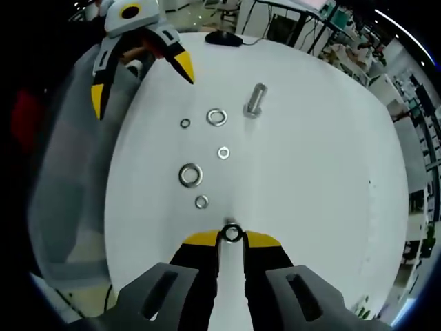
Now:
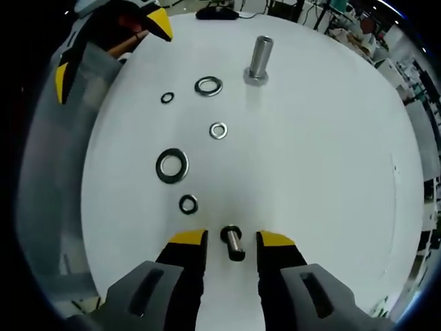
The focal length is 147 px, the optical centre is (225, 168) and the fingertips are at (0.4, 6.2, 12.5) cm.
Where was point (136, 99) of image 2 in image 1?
[158, 120]
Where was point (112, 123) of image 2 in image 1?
[137, 137]
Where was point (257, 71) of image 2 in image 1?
[253, 108]
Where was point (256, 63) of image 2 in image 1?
[253, 103]
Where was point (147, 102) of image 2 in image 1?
[167, 124]
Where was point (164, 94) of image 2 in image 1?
[182, 120]
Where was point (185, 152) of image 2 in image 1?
[200, 166]
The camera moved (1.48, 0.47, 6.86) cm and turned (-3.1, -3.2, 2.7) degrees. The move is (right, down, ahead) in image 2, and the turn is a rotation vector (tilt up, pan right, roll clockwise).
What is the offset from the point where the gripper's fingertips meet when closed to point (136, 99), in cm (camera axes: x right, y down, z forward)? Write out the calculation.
In image 1: (158, 120)
Lens distortion: too large to triangulate
Depth ≈ 16.0 cm
Right of the camera ≈ -12.4 cm
Down from the camera ≈ -9.6 cm
From the fingertips = (right, down, depth) − fingertips = (-12.4, -9.6, 16.0) − (0.4, 6.2, 12.5) = (-12.8, -15.8, 3.5) cm
If I closed now, would that point be between the fingertips? no
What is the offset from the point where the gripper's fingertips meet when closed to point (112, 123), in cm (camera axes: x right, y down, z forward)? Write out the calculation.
In image 1: (137, 137)
Lens distortion: too large to triangulate
Depth ≈ 15.2 cm
Right of the camera ≈ -15.8 cm
Down from the camera ≈ -6.3 cm
From the fingertips = (right, down, depth) − fingertips = (-15.8, -6.3, 15.2) − (0.4, 6.2, 12.5) = (-16.2, -12.5, 2.7) cm
If I closed now, would that point be between the fingertips? no
